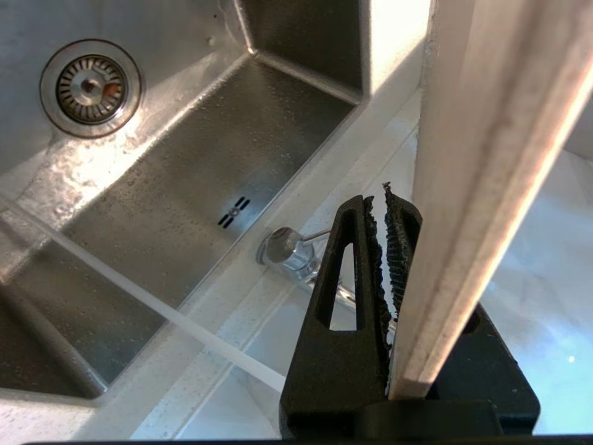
In reality, the round drain near 89,87 is 112 mm wide.
The photo places the sink basin near 152,190 at a depth of 533 mm.
The distance from the round drain near 89,87 to the sink basin near 152,190 is 141 mm.
